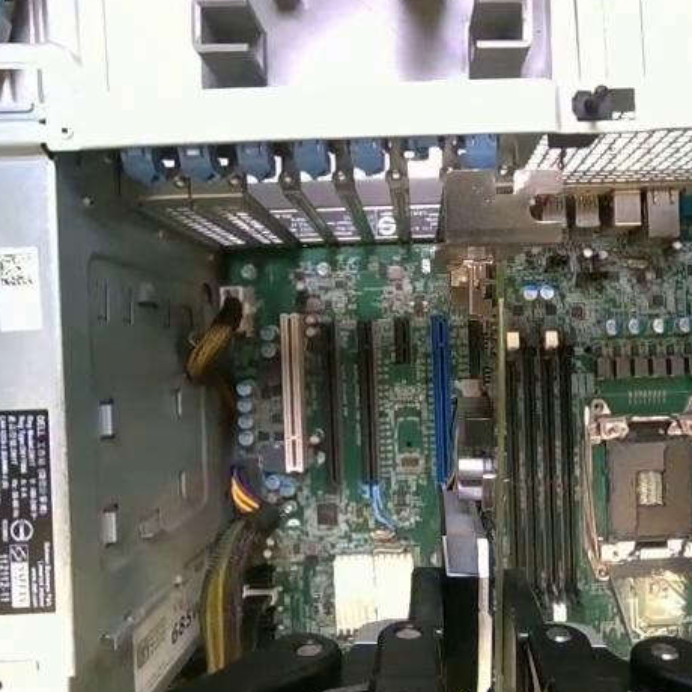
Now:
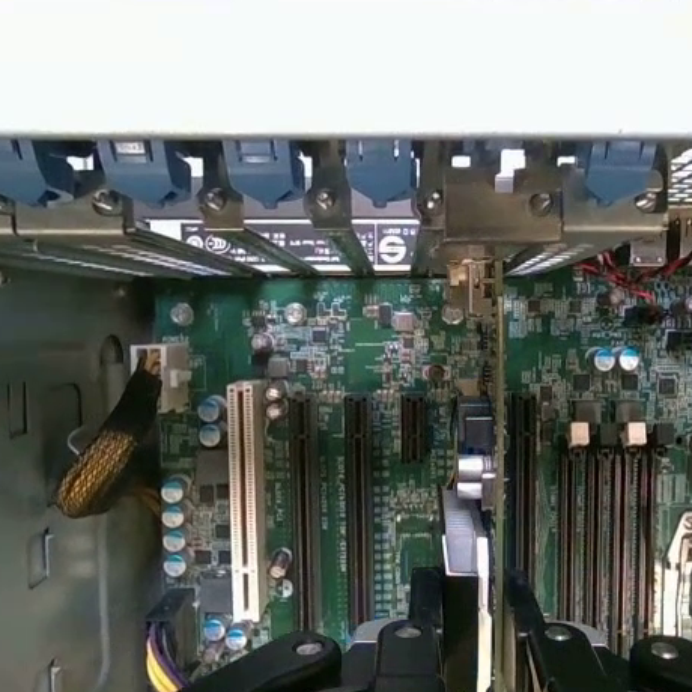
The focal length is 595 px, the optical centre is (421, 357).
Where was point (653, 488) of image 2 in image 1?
[570, 382]
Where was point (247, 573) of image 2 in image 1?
[295, 439]
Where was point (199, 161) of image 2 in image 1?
[279, 158]
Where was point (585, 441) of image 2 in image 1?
[517, 345]
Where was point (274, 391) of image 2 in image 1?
[311, 318]
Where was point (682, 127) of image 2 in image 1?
[480, 129]
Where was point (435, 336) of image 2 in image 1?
[417, 282]
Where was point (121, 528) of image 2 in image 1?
[212, 409]
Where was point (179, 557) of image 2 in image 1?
[249, 432]
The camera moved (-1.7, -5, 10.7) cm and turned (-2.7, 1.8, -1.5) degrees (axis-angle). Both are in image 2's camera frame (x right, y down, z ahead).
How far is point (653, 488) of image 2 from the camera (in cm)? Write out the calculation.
Match in image 1: (570, 382)
Lens distortion: small
With the camera's turn undone = (570, 382) rotated by (2.7, -1.8, 1.5) degrees = (550, 357)
Parallax in y = 357 - 488 = -131 px
Pixels from centre = 357 - 357 = 0 px
Depth = (focal length * move down - pixels from centre * move ahead) / parallax = (595 * (-5) - 0 * 10.7) / (-131) = (-2975 - 0) / (-131) = -2975 / (-131) = 22.7 cm
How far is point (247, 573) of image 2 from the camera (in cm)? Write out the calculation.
Match in image 1: (295, 439)
Lens distortion: small
With the camera's turn undone = (295, 439) rotated by (2.7, -1.8, 1.5) degrees = (274, 408)
Parallax in y = 408 - 573 = -165 px
Pixels from centre = 408 - 357 = 51 px
Depth = (focal length * move down - pixels from centre * move ahead) / parallax = (595 * (-5) - 51 * 10.7) / (-165) = (-2975 - 545.7) / (-165) = -3520.7 / (-165) = 21.3 cm
